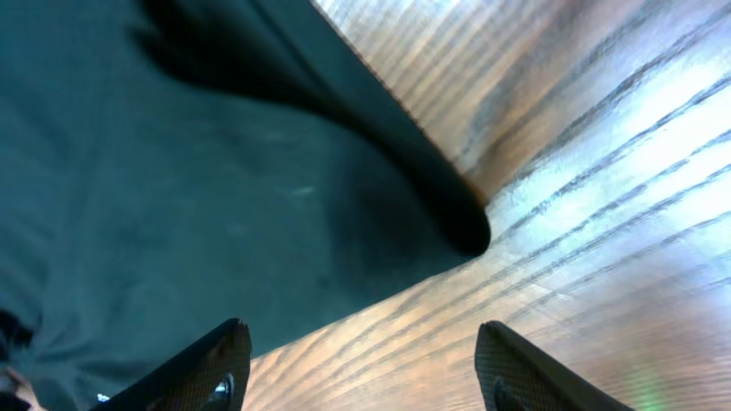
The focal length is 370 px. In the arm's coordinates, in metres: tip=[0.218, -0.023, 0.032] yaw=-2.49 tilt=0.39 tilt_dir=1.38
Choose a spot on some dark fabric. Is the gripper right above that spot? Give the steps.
Dark fabric: at (222, 194)
Going straight down, the gripper lands at: (398, 232)
Error right in the picture: about -0.069 m
Error up in the picture: about 0.000 m
Picture right, in the arm's axes = (cos(yaw), sin(yaw)) = (cos(-2.49), sin(-2.49)) = (-0.795, -0.606)
Picture up, in the arm's axes = (-sin(yaw), cos(yaw)) = (0.606, -0.795)
Move = error right * picture right + error up * picture up = -0.069 * (-0.795, -0.606) + 0.000 * (0.606, -0.795) = (0.055, 0.042) m
New position = tip + move = (0.218, -0.023) + (0.055, 0.042) = (0.273, 0.019) m
Distance to move = sqrt(0.055^2 + 0.042^2) = 0.069 m
Lined up (within 0.02 m)? 0.069 >= 0.02, so no
